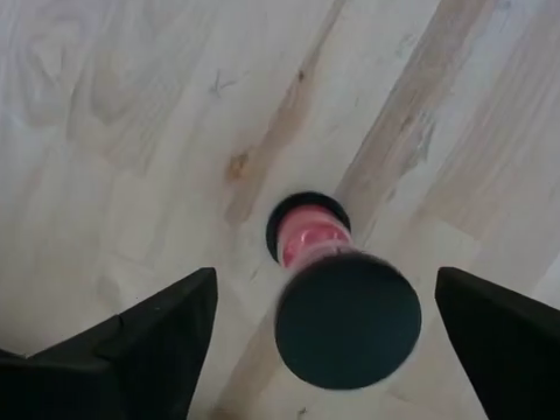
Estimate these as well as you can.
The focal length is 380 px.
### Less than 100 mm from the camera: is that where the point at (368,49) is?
no

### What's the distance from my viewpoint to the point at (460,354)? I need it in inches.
roughly 3.7 in

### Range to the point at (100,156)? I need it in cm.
roughly 19.9 cm

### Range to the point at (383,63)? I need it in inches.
roughly 7.5 in

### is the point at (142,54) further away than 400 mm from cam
no

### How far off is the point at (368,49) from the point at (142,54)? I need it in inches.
roughly 4.4 in

